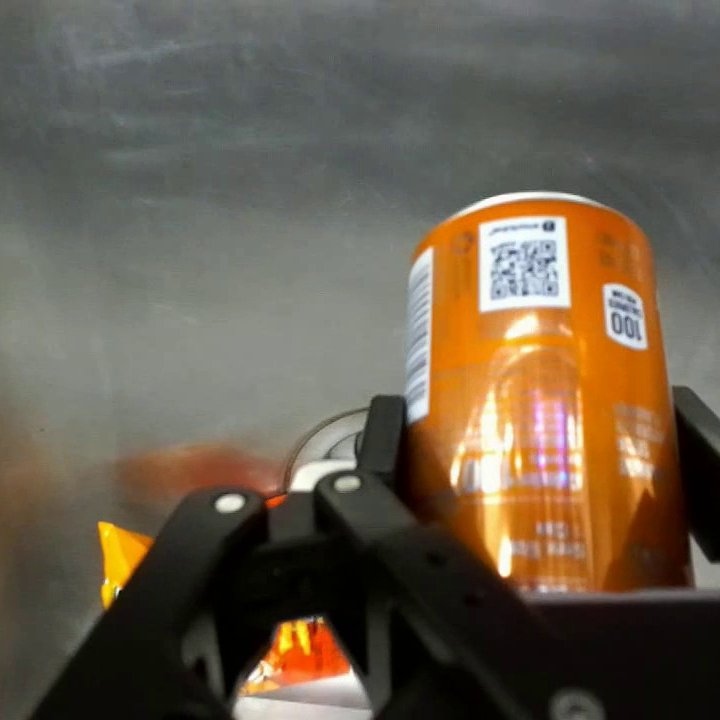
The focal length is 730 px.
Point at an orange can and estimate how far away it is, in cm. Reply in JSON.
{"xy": [541, 441], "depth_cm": 13.1}
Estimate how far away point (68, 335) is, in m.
0.291
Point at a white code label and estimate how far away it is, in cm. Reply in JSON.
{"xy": [625, 308], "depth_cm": 14.6}
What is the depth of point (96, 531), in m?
0.357
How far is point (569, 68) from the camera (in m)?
0.223
